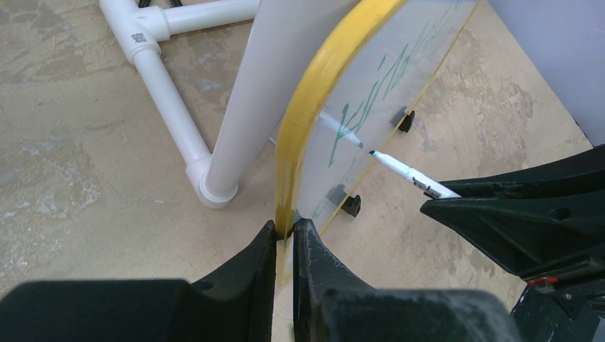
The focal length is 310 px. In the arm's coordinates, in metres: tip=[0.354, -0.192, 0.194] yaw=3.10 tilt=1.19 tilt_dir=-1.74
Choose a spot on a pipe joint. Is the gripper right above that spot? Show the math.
Pipe joint: pixel (210, 187)
Going straight down, the gripper lands at: (241, 250)
Error right in the image ≈ -0.037 m
Error up in the image ≈ 0.049 m
Image right, in the arm's axes = (cos(yaw), sin(yaw)) = (cos(3.10), sin(3.10)) = (-0.999, 0.042)
Image up, in the arm's axes = (-sin(yaw), cos(yaw)) = (-0.042, -0.999)
Move = error right × image right + error up × image up = -0.037 × (-0.999, 0.042) + 0.049 × (-0.042, -0.999) = (0.035, -0.051) m
New position = tip + move = (0.354, -0.192) + (0.035, -0.051) = (0.389, -0.243) m
Length of the move = √(0.035² + (-0.051)²) = 0.062 m
Lined up (within 0.02 m)? 0.062 ≥ 0.02, so no
